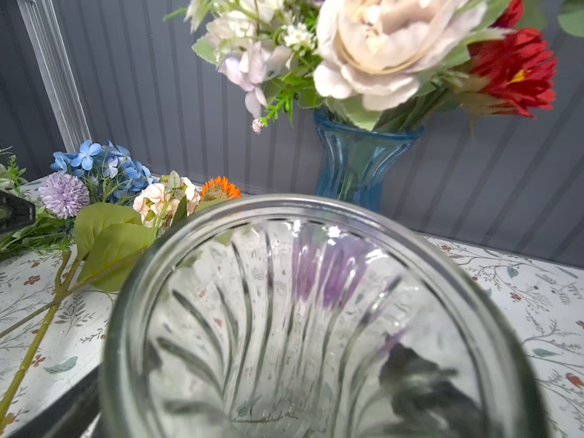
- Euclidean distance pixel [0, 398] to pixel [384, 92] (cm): 37.6
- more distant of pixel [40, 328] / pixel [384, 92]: pixel [40, 328]
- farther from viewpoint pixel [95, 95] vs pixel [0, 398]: pixel [95, 95]
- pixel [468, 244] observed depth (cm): 51.1
